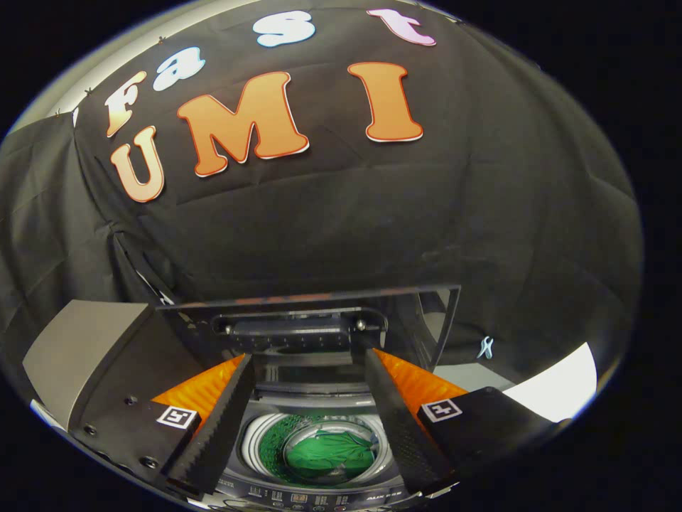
(1) What's the distance between the spot at pixel x=486, y=158 and the handle bar at pixel x=298, y=327? In inches, please. Reply in plain English.
Solution: I'd say 30.9 in.
(2) What's the distance between the spot at pixel x=149, y=340 and the spot at pixel x=342, y=151? In inches, please. Reply in plain English.
Solution: I'd say 26.5 in.
(3) What's the distance between the spot at pixel x=244, y=210 and the spot at pixel x=440, y=405? In inches, please. Reply in plain English.
Solution: I'd say 28.9 in.
